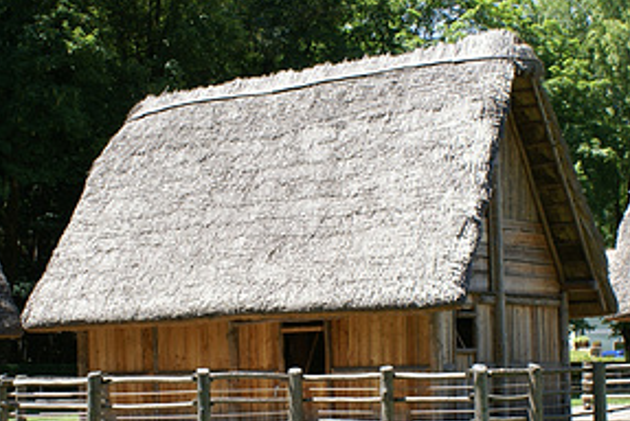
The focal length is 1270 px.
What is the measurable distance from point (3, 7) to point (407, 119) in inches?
742

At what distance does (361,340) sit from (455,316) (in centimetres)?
152

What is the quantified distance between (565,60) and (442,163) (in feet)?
85.0

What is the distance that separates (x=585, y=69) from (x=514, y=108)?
24221mm

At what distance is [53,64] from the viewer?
35294mm

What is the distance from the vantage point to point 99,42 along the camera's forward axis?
36.0 m

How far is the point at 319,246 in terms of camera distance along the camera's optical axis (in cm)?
1954

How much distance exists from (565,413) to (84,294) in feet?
28.2

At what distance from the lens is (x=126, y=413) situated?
2166 centimetres

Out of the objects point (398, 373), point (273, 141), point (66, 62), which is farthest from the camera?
point (66, 62)

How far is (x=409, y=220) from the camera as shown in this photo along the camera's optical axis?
19063 mm

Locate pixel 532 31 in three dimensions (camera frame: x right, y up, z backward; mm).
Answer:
(7460, 6131, -44251)

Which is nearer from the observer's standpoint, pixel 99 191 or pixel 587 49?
pixel 99 191

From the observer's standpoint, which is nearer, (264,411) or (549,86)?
(264,411)

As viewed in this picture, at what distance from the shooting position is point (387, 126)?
2098cm

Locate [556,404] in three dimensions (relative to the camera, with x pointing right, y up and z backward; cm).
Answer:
(420, -338, -2205)

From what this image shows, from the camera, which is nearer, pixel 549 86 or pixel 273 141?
pixel 273 141

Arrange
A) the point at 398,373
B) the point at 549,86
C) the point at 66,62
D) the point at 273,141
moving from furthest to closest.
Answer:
1. the point at 549,86
2. the point at 66,62
3. the point at 273,141
4. the point at 398,373

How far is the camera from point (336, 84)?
22.4m

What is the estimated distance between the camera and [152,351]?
21.4 m

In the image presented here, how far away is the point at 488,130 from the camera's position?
19669mm

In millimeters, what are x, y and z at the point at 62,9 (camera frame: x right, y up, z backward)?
(-7144, 5672, -36071)

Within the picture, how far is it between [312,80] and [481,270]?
193 inches
